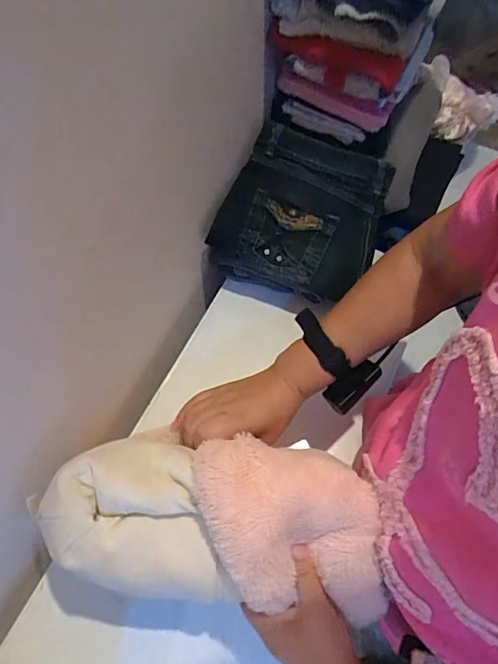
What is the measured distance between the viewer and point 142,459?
456mm

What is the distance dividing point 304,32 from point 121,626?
29.67 inches

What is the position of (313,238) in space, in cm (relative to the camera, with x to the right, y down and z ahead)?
(9.2, -13.5, 65.2)

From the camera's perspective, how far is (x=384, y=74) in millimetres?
561

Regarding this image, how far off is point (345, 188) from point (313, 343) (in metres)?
0.273

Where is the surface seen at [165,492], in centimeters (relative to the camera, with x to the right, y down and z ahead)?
(-8.1, 15.6, 43.9)

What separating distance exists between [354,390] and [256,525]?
20.2 cm

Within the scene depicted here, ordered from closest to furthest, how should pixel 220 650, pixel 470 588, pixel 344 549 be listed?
pixel 470 588
pixel 344 549
pixel 220 650

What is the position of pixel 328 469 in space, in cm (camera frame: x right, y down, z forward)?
(7.5, 13.0, 42.5)

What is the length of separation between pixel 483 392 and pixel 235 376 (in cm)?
44.4

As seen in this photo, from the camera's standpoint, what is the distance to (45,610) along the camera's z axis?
54.5 cm

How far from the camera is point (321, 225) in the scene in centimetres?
65.9

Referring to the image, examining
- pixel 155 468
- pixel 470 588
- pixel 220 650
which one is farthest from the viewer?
pixel 220 650

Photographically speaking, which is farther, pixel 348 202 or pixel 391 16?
pixel 348 202

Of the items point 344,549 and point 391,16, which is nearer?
point 344,549

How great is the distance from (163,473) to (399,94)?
0.576 meters

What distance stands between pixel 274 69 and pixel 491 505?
2.014 ft

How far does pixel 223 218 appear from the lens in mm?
642

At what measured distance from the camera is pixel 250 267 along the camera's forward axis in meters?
0.670

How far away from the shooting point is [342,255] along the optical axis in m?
0.657

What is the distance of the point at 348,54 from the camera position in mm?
553

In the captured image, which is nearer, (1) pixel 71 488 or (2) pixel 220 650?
(1) pixel 71 488

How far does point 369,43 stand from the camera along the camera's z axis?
532 millimetres
